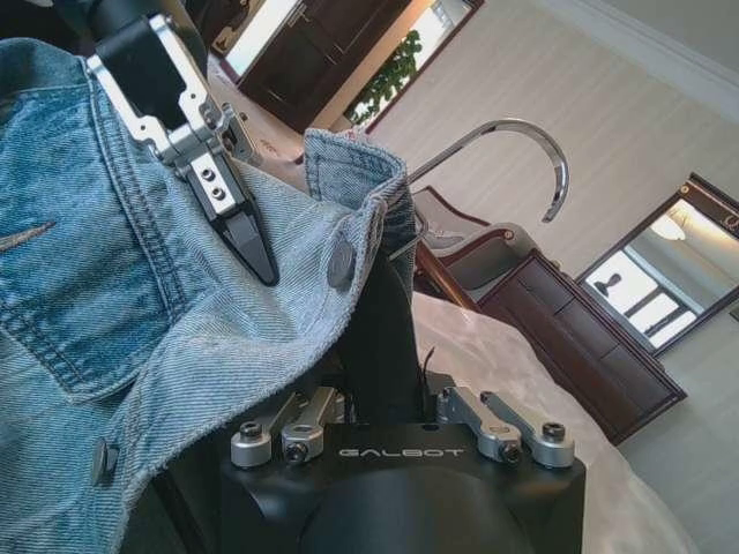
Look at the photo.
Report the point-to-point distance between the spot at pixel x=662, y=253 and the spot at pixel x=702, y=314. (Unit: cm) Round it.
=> 44
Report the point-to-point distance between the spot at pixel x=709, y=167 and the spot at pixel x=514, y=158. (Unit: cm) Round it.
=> 128
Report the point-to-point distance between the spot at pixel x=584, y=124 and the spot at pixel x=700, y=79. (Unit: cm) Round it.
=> 72
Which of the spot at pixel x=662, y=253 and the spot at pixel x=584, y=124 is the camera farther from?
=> spot at pixel x=584, y=124
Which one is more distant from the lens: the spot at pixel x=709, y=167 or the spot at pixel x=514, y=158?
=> spot at pixel x=514, y=158
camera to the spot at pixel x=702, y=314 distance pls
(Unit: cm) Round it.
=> 275
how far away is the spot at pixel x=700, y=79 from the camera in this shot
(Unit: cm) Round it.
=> 300
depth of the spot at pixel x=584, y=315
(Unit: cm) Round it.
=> 270
